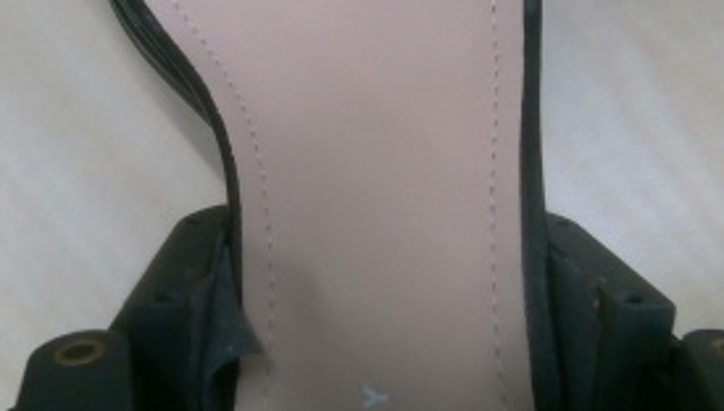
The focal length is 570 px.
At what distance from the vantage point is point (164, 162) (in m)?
0.149

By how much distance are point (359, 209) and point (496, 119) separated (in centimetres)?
2.4

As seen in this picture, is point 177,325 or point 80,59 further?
point 80,59

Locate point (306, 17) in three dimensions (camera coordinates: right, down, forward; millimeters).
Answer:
(-8, -28, 85)

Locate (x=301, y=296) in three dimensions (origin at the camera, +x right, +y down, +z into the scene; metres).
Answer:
(-0.009, 0.013, 0.082)

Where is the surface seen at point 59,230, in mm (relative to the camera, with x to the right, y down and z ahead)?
(-82, 7, 149)

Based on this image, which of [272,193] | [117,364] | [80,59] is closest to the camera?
[117,364]

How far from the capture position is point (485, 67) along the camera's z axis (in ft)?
0.280

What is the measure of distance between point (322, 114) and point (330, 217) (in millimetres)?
15

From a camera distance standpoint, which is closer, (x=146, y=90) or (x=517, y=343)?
(x=517, y=343)

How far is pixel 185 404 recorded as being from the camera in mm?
71

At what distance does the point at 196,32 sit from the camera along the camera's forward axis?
0.085 meters

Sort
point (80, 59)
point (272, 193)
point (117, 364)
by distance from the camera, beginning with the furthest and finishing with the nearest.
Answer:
point (80, 59) > point (272, 193) > point (117, 364)

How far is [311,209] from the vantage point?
0.275 feet

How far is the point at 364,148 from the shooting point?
0.278 feet

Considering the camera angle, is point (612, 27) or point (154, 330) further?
point (612, 27)

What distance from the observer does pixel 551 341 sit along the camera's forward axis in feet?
0.272

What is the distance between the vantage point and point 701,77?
0.151 metres

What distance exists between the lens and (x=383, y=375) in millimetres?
81

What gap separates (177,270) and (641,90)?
12.6 centimetres

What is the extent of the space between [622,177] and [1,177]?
164 millimetres

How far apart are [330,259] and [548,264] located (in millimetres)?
33

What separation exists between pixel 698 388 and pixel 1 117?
0.538 ft
